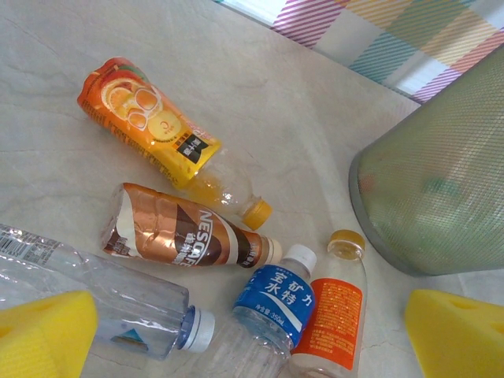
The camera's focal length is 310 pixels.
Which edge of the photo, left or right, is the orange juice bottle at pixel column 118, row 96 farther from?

Right

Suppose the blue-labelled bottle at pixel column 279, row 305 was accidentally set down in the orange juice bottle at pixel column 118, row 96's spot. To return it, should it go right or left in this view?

Right

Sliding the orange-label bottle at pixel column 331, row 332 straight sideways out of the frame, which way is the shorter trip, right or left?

Right

